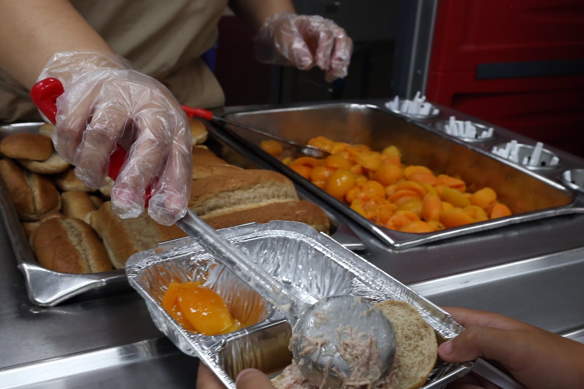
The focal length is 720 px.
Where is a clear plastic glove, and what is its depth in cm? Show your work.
Pixel: (126, 124)
Opposite edges: (62, 53), (183, 213)
Size in the image = √((183 - 62)² + (213 - 53)²) = 201 px
Real size ≈ 15.7 cm
Distance from the camera = focal length × real size / size in the image = 720 × 15.7 / 201 = 56.2 cm
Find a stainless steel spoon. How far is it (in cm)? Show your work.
Pixel: (316, 323)
Opposite edges: (180, 220), (386, 373)
Size in the image = √((386 - 180)² + (373 - 220)²) = 257 px
Real size ≈ 16.0 cm
Distance from the camera = focal length × real size / size in the image = 720 × 16.0 / 257 = 44.8 cm
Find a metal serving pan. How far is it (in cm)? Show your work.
Pixel: (74, 283)
Opposite edges: (5, 221), (362, 248)
Size in the image = √((362 - 5)² + (248 - 221)²) = 358 px
Real size ≈ 29.2 cm
Distance from the camera = focal length × real size / size in the image = 720 × 29.2 / 358 = 58.7 cm
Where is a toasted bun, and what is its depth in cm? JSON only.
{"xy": [405, 364], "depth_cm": 46.5}
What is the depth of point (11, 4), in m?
0.645
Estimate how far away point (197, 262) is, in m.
0.578
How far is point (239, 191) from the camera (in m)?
0.726
